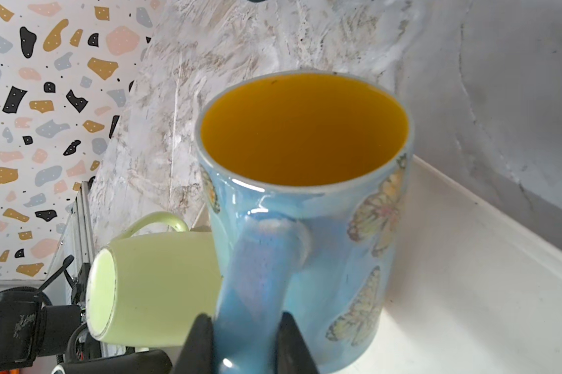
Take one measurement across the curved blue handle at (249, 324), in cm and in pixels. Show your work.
Actual size ~ 1.6 cm
Edges: (215, 318), (277, 330)
Apparent size = sqrt((277 - 215)**2 + (330 - 318)**2) = 63 px
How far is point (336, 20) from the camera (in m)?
0.267
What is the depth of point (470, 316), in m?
0.155
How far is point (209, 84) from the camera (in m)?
0.404
